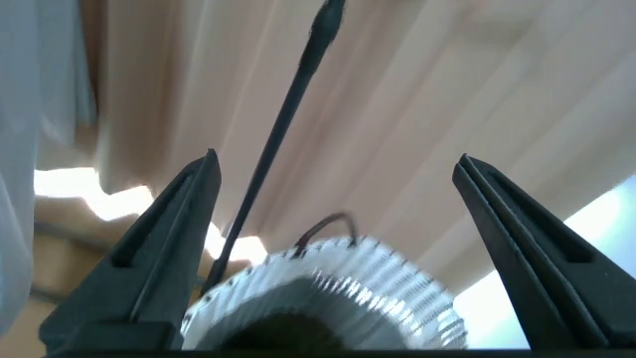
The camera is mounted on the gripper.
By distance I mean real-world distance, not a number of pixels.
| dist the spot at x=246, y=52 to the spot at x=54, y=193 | 68 centimeters |
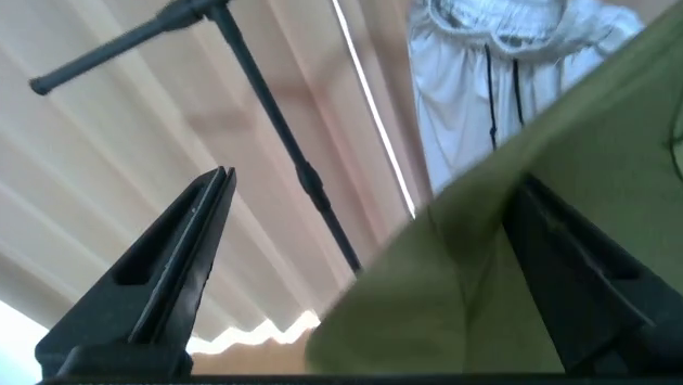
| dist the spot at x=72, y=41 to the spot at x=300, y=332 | 113 centimeters |
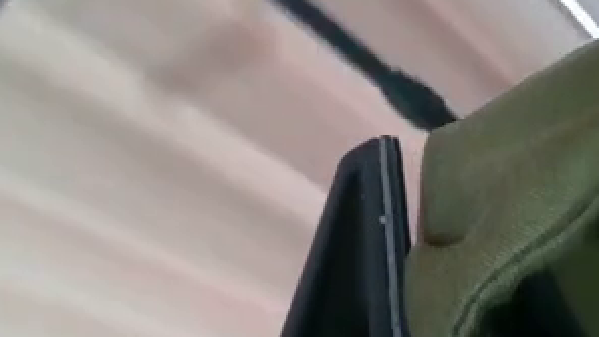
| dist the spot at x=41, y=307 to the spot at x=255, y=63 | 59 centimeters |
